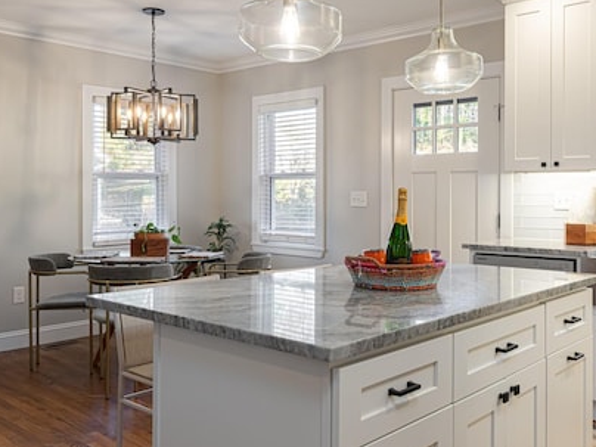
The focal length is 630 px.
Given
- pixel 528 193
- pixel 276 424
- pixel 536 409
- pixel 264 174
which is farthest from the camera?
pixel 264 174

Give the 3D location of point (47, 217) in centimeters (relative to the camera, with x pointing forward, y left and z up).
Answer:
(536, 207, 5)

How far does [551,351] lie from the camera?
2.13 metres

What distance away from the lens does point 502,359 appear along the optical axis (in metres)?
1.87

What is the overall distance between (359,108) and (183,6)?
1628 millimetres

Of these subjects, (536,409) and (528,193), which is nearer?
(536,409)

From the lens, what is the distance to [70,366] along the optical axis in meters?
4.68

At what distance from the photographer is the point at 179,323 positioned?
62.9 inches

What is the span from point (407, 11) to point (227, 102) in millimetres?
2473

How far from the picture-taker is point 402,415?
1486mm

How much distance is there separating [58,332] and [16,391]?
4.48ft

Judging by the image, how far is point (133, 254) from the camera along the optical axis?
14.9 ft

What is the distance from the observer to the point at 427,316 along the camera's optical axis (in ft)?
5.20

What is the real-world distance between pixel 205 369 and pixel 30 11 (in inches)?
160

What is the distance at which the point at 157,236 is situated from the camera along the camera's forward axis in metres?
4.52

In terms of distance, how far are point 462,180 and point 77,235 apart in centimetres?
327

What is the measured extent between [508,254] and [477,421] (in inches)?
80.6

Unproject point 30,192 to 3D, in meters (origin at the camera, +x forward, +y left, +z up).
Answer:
(5.26, 2.17, 0.25)

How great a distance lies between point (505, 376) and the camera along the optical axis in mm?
1878

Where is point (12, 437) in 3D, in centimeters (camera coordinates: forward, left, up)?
(332, 146, -110)

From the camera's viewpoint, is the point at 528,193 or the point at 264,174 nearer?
the point at 528,193

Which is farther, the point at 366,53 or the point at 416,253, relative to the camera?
the point at 366,53

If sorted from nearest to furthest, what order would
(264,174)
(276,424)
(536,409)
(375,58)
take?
(276,424) → (536,409) → (375,58) → (264,174)
